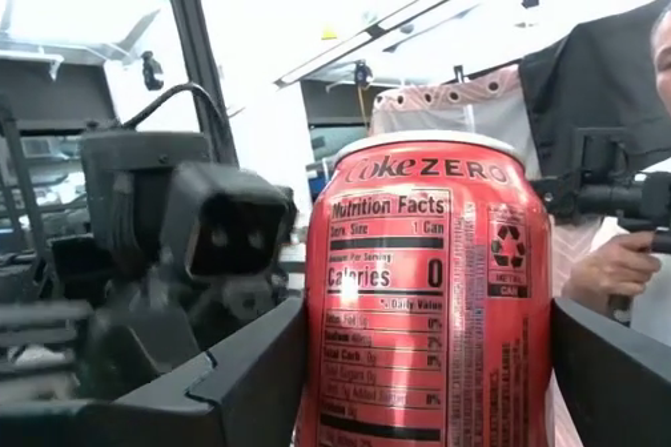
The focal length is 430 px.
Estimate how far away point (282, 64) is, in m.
4.002
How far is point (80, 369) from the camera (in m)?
0.156
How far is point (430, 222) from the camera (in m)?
0.088
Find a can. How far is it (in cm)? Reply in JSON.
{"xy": [428, 405], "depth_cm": 8.2}
